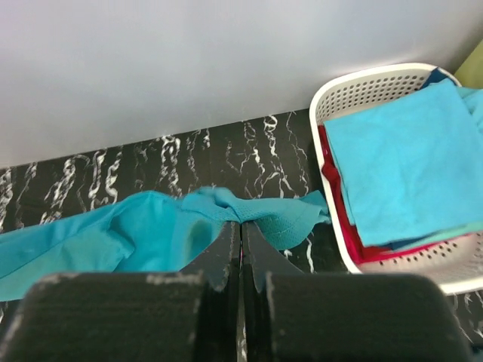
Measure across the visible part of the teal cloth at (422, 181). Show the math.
Actual span ≈ 20.7 cm
Edge pixels: (401, 98), (435, 231)
Span in the image = √((435 − 401)² + (231 − 98)²) = 137 px
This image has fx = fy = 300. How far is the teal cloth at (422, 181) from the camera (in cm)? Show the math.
Depth = focal length × actual span / span in the image = 300 × 20.7 / 137 = 45.3 cm
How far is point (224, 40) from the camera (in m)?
0.40
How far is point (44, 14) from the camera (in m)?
0.34
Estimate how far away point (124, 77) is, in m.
0.45
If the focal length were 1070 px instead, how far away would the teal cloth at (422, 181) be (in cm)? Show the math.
Depth = focal length × actual span / span in the image = 1070 × 20.7 / 137 = 161.7 cm
